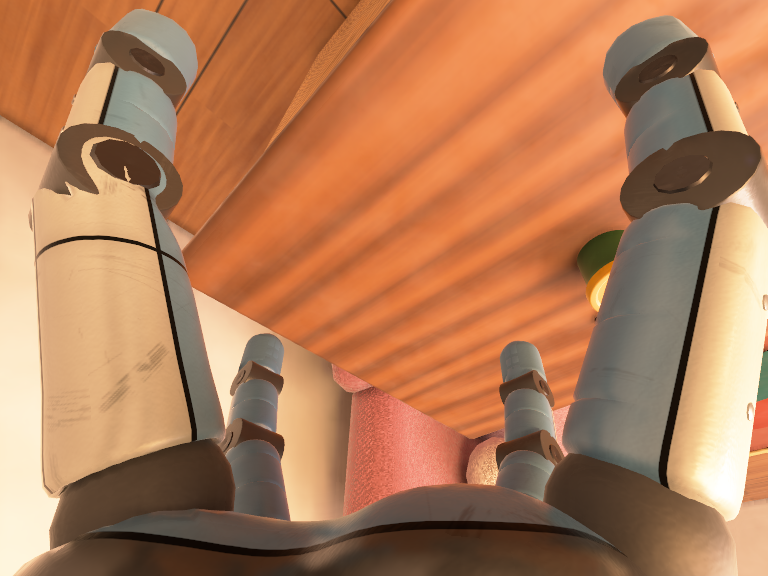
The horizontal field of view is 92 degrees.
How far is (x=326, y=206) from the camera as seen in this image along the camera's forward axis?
1.000ft

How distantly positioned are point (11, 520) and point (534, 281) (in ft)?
3.408

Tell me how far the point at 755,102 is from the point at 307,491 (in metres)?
1.324

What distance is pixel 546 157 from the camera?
0.274 metres

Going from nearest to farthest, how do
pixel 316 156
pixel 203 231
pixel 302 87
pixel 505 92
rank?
pixel 505 92, pixel 316 156, pixel 203 231, pixel 302 87

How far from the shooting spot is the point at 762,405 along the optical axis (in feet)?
7.033

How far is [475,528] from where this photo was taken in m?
0.029

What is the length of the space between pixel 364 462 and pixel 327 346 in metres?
0.745

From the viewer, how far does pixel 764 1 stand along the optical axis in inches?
8.23

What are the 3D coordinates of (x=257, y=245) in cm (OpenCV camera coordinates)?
(-11.4, -3.8, 33.4)

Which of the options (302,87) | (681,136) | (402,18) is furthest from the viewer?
(302,87)

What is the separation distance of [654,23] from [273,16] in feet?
3.534

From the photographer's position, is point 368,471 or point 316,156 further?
point 368,471

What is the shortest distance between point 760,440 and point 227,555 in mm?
3708

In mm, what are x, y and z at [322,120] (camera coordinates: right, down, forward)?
(-43, -116, 257)

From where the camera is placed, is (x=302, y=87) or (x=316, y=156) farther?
(x=302, y=87)

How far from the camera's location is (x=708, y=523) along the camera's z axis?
3.8 cm

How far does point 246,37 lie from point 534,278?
0.989 metres

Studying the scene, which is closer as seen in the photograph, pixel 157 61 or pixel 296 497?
pixel 157 61

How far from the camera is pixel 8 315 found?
2.838 feet

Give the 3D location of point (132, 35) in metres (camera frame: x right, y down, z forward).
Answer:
(-0.054, -0.054, 0.079)

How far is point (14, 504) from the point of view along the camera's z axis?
2.383 feet

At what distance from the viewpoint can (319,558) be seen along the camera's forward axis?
0.033m
